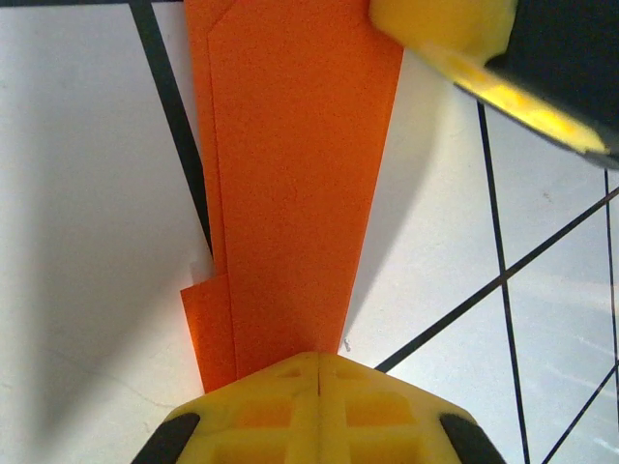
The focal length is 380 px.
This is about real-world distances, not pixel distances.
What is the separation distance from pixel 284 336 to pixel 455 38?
0.072m

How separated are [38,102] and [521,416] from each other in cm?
19.2

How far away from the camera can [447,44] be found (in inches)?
3.00

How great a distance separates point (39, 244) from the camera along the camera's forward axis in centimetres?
6.2

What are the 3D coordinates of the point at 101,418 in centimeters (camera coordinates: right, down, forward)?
(-3.8, 3.4, 7.0)

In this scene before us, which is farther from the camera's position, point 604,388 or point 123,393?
point 604,388

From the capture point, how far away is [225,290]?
80mm

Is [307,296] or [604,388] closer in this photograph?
[307,296]

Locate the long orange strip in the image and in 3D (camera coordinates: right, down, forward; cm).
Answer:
[296,173], at (-0.2, -1.3, 8.5)

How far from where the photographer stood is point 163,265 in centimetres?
7.4

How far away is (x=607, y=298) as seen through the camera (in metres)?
0.203

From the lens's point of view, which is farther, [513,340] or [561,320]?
[561,320]

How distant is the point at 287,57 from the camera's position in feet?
0.265

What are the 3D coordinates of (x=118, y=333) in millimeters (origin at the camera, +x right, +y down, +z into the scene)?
(-35, 18, 70)

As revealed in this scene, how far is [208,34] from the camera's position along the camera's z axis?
0.072 m

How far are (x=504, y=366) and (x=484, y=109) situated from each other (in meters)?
0.097

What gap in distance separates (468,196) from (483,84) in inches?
1.79

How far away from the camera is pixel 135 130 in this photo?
0.069 metres
